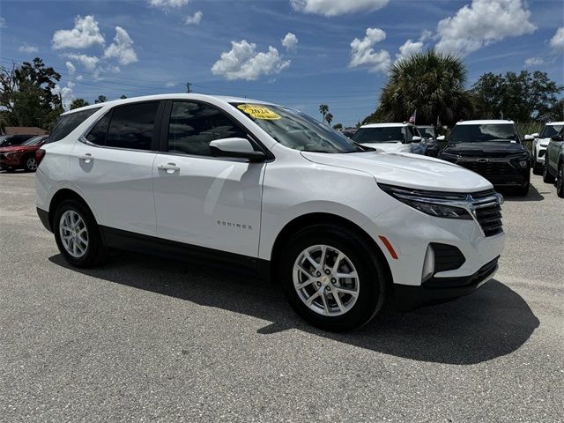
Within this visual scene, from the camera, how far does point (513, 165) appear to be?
9.38 m

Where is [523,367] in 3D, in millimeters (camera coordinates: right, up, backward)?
(1536, -991, -2932)

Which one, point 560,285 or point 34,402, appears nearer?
point 34,402

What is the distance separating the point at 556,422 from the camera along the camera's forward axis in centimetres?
238

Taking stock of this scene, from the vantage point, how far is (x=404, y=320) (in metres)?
3.67

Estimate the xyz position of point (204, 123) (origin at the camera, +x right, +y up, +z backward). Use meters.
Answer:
(-0.67, 0.77, -4.02)

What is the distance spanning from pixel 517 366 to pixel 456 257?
2.54 feet

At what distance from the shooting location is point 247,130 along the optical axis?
3748 millimetres

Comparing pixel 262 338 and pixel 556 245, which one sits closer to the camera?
pixel 262 338

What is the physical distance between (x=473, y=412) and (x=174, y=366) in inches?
70.8

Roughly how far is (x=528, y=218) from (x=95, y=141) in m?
6.77

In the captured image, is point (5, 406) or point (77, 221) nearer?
point (5, 406)

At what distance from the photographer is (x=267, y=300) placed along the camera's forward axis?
412cm

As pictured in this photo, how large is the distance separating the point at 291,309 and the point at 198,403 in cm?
144

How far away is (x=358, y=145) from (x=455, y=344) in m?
2.10

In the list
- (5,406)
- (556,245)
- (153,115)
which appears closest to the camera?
(5,406)

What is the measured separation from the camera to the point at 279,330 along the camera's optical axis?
137 inches

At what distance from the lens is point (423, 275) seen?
3.05m

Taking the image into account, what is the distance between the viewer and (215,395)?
104 inches

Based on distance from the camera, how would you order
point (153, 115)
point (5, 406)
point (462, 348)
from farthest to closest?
point (153, 115) > point (462, 348) > point (5, 406)

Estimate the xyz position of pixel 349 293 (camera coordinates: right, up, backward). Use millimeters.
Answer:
(480, -587, -3277)

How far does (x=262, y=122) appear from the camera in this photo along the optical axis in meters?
3.85

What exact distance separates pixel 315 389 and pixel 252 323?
39.9 inches
